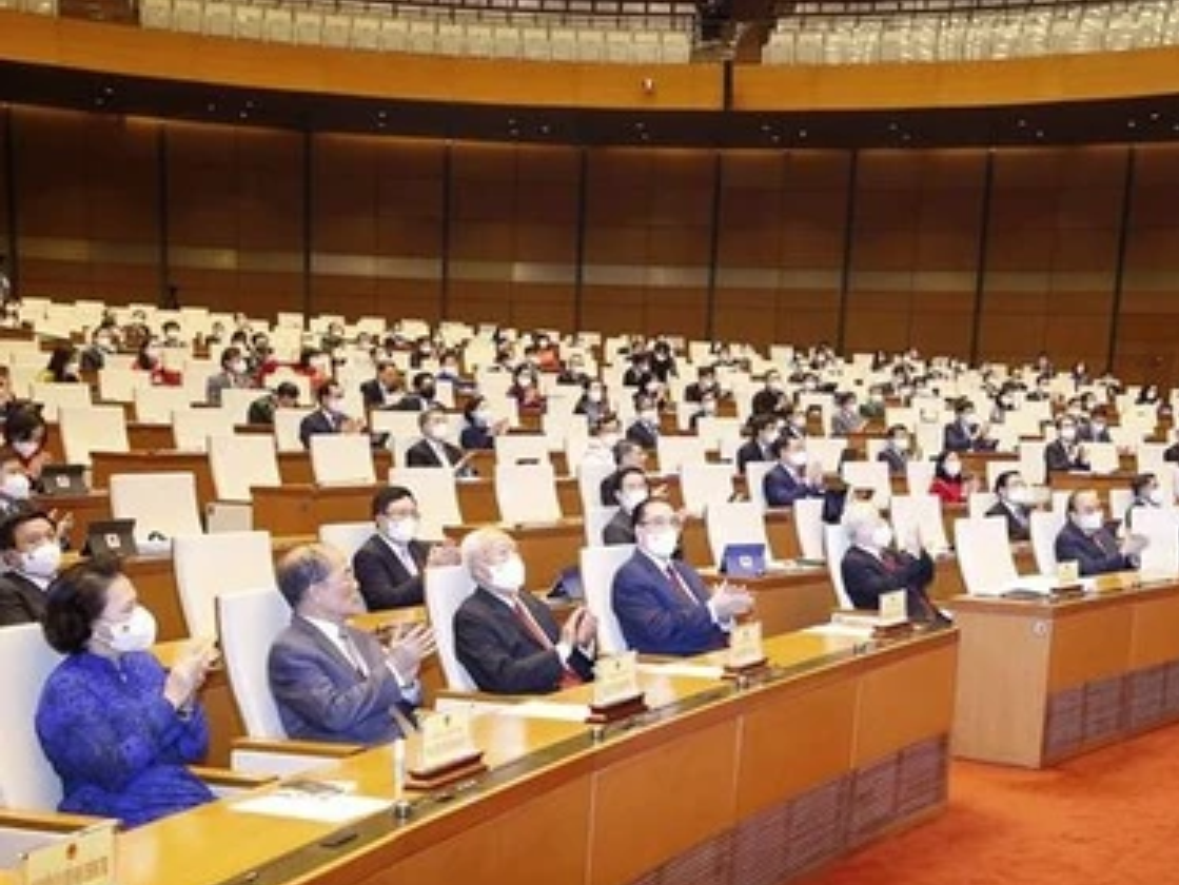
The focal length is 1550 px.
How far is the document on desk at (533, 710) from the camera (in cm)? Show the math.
Edges: (489, 706), (588, 715)
Actual size ≈ 25.4 cm
Size in pixels = √((588 − 489)² + (715 − 706)²) = 99 px
Depth = focal length × actual size / size in pixels = 1550 × 25.4 / 99 = 397.7 cm
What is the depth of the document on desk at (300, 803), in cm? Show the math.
Edges: (235, 801), (387, 810)
Actual size ≈ 29.3 cm
Size in pixels = √((387 − 235)² + (810 − 801)²) = 152 px
Depth = focal length × actual size / size in pixels = 1550 × 29.3 / 152 = 298.8 cm
